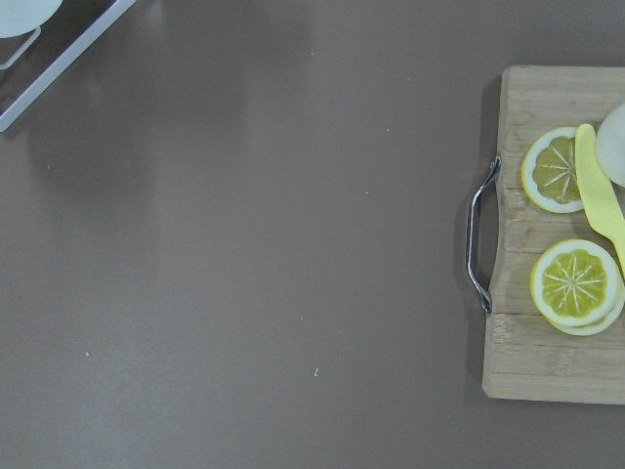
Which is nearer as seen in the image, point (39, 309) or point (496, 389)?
point (496, 389)

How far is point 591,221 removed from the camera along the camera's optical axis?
30.5 centimetres

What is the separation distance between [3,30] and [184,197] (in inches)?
5.83

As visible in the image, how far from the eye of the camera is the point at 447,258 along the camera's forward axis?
0.34 m

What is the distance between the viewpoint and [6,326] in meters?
0.37

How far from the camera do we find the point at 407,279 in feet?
1.12

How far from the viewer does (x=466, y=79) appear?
0.33 m

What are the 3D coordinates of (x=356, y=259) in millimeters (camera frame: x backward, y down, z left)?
(-342, 17, -33)

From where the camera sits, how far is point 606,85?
30.7 centimetres

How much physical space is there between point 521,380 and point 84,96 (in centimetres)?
38.8

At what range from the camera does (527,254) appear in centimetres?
31.7

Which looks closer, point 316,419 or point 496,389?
point 496,389

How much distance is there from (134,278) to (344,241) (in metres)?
0.17

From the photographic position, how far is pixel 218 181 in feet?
1.13

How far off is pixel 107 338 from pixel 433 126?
29.9 cm

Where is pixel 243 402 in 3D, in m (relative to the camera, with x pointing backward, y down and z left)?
(-0.358, 0.130, 0.055)

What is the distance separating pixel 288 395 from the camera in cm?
35.5

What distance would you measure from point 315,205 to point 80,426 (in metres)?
0.26

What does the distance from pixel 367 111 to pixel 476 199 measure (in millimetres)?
102

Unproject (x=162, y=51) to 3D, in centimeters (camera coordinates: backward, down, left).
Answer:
(-33.9, -13.9, 11.2)
